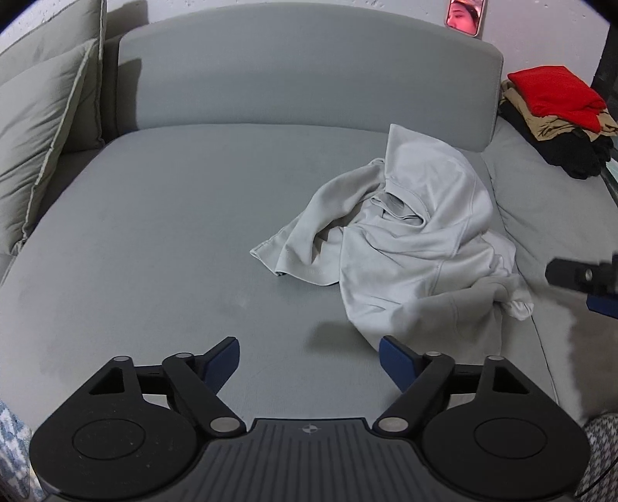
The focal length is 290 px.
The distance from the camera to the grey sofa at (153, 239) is 0.321 m.
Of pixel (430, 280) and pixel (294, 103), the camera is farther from pixel (294, 103).
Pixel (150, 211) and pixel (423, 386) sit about 0.399 m from each other.
